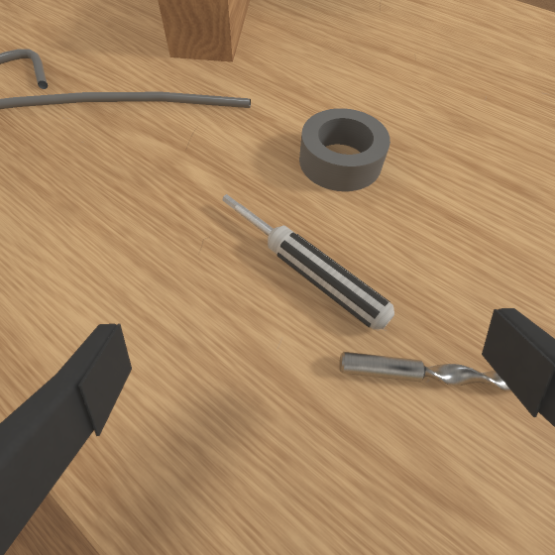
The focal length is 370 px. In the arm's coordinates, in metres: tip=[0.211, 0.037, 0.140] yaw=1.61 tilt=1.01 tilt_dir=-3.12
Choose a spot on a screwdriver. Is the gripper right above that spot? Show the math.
Screwdriver: at (323, 272)
Spot straight below the gripper: (296, 386)
Gap right in the picture ≈ 0.015 m
Gap up in the picture ≈ 0.048 m
Picture right, in the arm's axes = (cos(yaw), sin(yaw)) = (cos(1.61), sin(1.61)) = (-0.039, 0.999)
Picture up, in the arm's axes = (-sin(yaw), cos(yaw)) = (-0.999, -0.039)
Move = gap right · picture right + gap up · picture up = 0.015 · (-0.039, 0.999) + 0.048 · (-0.999, -0.039) = (-0.049, 0.013) m
Goal = tip + move = (0.211, 0.037) + (-0.049, 0.013) = (0.162, 0.050) m
Distance to move = √((-0.049)² + 0.013²) = 0.051 m
Lined up (within 0.02 m)? 0.051 ≥ 0.02, so no
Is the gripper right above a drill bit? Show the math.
Drill bit: at (414, 370)
Spot straight below the gripper: (296, 386)
Gap right in the picture ≈ 0.048 m
Gap up in the picture ≈ 0.003 m
Picture right, in the arm's axes = (cos(yaw), sin(yaw)) = (cos(1.61), sin(1.61)) = (-0.039, 0.999)
Picture up, in the arm's axes = (-sin(yaw), cos(yaw)) = (-0.999, -0.039)
Move = gap right · picture right + gap up · picture up = 0.048 · (-0.039, 0.999) + 0.003 · (-0.999, -0.039) = (-0.005, 0.048) m
Goal = tip + move = (0.211, 0.037) + (-0.005, 0.048) = (0.206, 0.085) m
Distance to move = √((-0.005)² + 0.048²) = 0.048 m
Lined up (within 0.02 m)? 0.048 ≥ 0.02, so no
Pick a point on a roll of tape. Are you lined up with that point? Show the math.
Roll of tape: at (346, 134)
Spot straight below the gripper: (296, 386)
Gap right in the picture ≈ 0.040 m
Gap up in the picture ≈ 0.153 m
Picture right, in the arm's axes = (cos(yaw), sin(yaw)) = (cos(1.61), sin(1.61)) = (-0.039, 0.999)
Picture up, in the arm's axes = (-sin(yaw), cos(yaw)) = (-0.999, -0.039)
Move = gap right · picture right + gap up · picture up = 0.040 · (-0.039, 0.999) + 0.153 · (-0.999, -0.039) = (-0.154, 0.034) m
Goal = tip + move = (0.211, 0.037) + (-0.154, 0.034) = (0.057, 0.071) m
Distance to move = √((-0.154)² + 0.034²) = 0.158 m
Lined up (within 0.02 m)? 0.158 ≥ 0.02, so no
